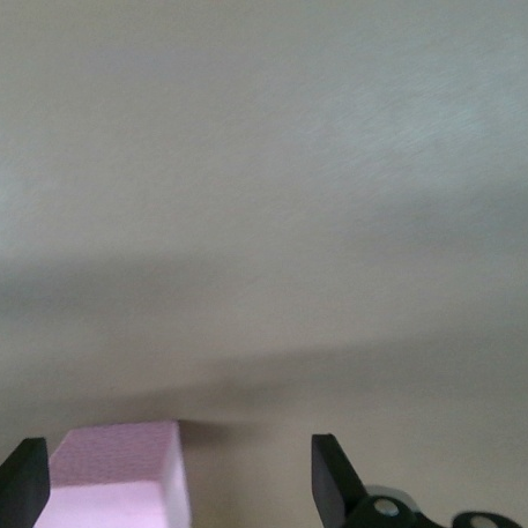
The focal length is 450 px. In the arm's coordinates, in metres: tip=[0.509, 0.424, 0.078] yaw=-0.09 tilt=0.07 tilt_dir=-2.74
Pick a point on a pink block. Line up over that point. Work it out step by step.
Pink block: at (119, 488)
Going straight down, the gripper lands at: (198, 367)
Error right in the image ~ -0.028 m
Error up in the image ~ -0.032 m
Image right, in the arm's axes = (cos(yaw), sin(yaw)) = (cos(-0.09), sin(-0.09)) = (0.996, -0.090)
Image up, in the arm's axes = (-sin(yaw), cos(yaw)) = (0.090, 0.996)
Move = error right * image right + error up * image up = -0.028 * (0.996, -0.090) + (-0.032) * (0.090, 0.996) = (-0.031, -0.029) m
Goal = tip + move = (0.509, 0.424) + (-0.031, -0.029) = (0.478, 0.395) m
Distance to move = sqrt((-0.031)**2 + (-0.029)**2) = 0.042 m
Lined up to begin with (within 0.02 m)? 0.042 >= 0.02, so no
